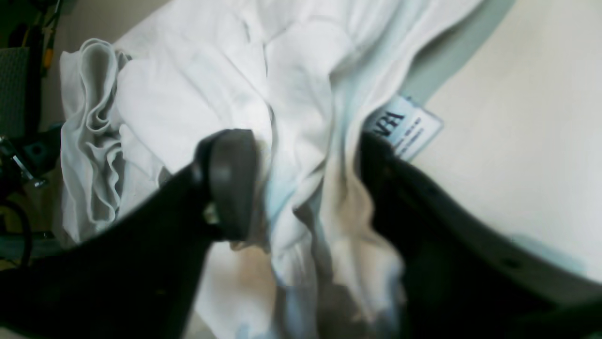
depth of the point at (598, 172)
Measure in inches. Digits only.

3.0

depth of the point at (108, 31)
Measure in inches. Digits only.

14.1

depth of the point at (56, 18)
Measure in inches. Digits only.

24.3

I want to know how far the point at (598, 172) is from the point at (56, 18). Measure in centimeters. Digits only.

95.1

